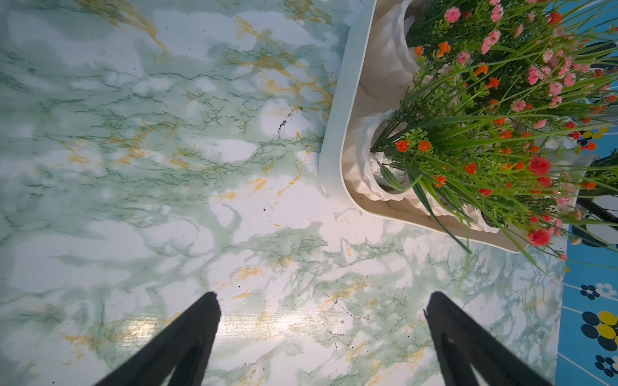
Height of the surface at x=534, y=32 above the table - 15.4 cm
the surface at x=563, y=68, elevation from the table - 16.4 cm
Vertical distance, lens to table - 25.0 cm
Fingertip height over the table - 16.4 cm
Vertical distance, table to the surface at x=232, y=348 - 0.0 cm
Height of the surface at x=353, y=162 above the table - 6.8 cm
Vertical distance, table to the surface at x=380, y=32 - 5.8 cm
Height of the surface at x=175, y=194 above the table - 0.0 cm
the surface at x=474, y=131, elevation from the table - 14.4 cm
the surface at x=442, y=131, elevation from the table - 13.4 cm
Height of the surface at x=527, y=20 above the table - 15.3 cm
